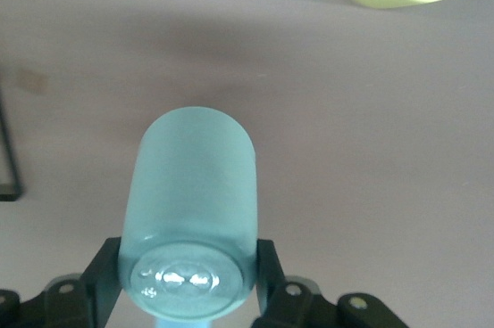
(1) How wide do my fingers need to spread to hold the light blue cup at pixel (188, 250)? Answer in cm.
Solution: 5.5
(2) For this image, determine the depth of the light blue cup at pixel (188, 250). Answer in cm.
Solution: 12.5
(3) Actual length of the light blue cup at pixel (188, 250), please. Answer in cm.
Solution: 10.4
